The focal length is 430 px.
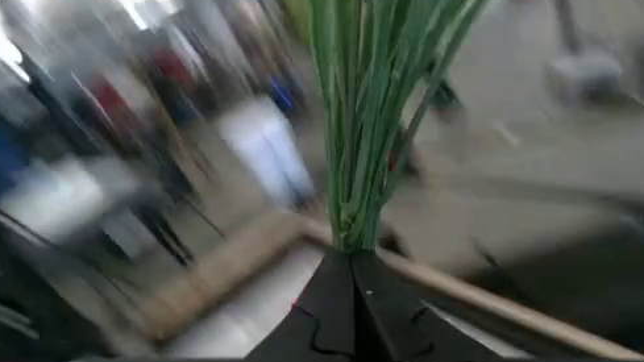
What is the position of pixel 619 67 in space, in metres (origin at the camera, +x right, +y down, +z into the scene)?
(1.755, -0.666, 2.584)

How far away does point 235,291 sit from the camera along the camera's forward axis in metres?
0.69

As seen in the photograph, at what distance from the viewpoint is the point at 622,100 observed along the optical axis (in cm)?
248.1

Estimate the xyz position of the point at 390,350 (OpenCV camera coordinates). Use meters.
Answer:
(0.011, 0.027, 0.066)

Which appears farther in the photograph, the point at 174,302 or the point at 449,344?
the point at 174,302

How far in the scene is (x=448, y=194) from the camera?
2382 millimetres

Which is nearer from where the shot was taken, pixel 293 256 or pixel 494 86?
pixel 293 256

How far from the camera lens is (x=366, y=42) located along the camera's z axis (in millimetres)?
110

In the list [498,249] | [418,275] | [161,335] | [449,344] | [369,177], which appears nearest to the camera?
[449,344]

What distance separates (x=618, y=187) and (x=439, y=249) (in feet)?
2.58

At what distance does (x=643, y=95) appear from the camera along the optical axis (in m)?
2.41

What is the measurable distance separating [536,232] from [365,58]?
192.4cm

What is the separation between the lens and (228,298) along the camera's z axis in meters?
0.68

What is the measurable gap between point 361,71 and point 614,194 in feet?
6.89

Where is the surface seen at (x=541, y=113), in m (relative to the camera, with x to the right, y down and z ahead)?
(1.385, -0.421, 2.742)

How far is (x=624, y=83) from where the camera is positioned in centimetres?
253.1

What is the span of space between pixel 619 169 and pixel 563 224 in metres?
0.44

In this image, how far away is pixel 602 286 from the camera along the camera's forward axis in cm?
71.8

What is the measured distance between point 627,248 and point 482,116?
2.46m

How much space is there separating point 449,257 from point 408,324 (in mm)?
1928

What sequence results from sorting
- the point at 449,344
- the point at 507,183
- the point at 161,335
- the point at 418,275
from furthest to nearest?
the point at 507,183 > the point at 161,335 > the point at 418,275 > the point at 449,344

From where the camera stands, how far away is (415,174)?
277.1 centimetres

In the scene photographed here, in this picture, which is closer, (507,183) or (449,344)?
(449,344)
